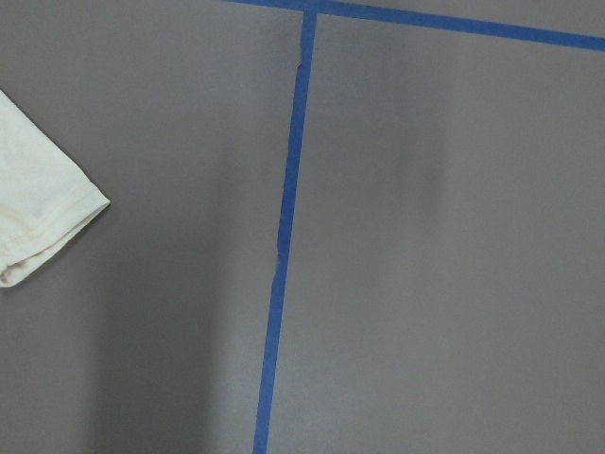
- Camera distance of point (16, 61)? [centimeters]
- The depth is 31.4 cm.
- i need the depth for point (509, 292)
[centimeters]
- The depth is 33.1 cm.
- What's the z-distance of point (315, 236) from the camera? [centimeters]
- The depth is 32.5 cm.
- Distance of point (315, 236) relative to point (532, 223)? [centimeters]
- My estimate is 16.5 cm.
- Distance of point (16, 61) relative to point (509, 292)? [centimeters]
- I'd say 40.1 cm.
